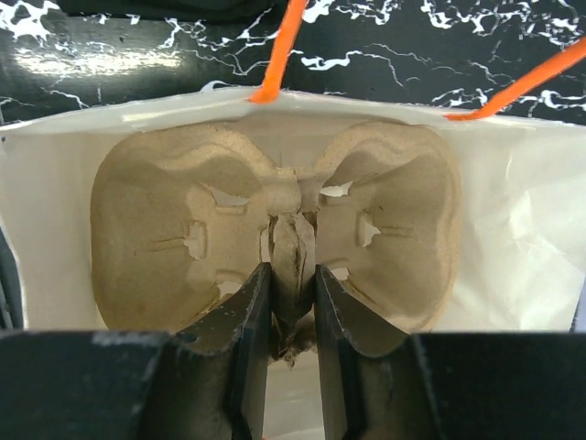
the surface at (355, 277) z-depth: 0.202 meters.
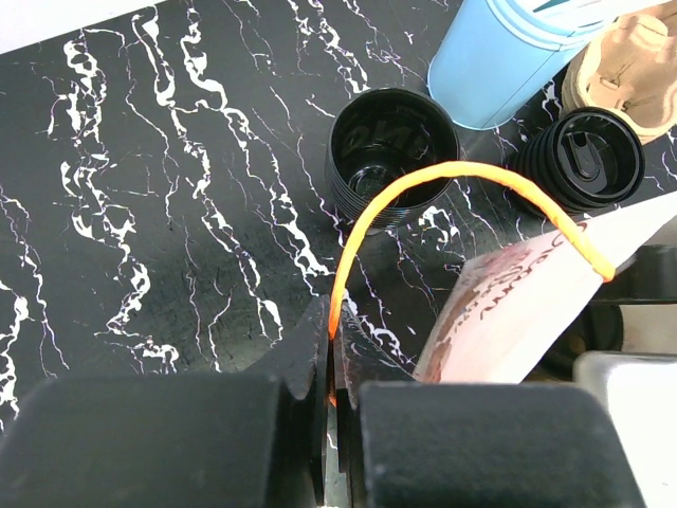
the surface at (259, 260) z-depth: 0.394 meters.
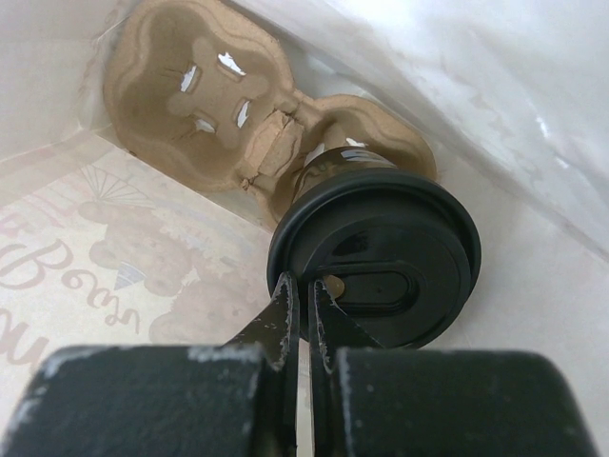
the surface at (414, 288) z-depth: 0.146 meters.
